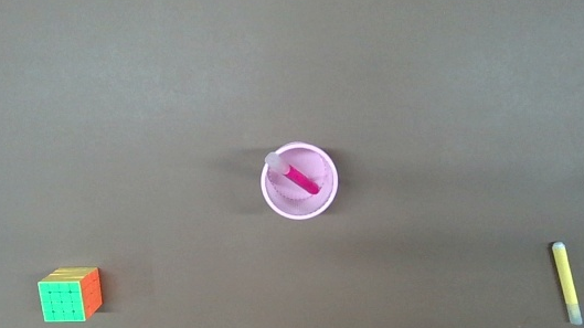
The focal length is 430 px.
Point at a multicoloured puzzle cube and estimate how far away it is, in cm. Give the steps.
Location: (71, 293)
Edges: (70, 267), (70, 320)
Size in pixels = 320 − 267 = 53 px
Real size ≈ 7.7 cm
Depth = focal length × real size ÷ size in pixels = 430 × 7.7 ÷ 53 = 62.5 cm
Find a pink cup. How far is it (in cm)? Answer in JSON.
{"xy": [309, 207], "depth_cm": 54.8}
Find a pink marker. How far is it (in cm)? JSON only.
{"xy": [275, 162], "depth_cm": 48.8}
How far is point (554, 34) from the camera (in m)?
0.55
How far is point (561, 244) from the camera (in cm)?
60.3
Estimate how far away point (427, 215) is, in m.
0.60
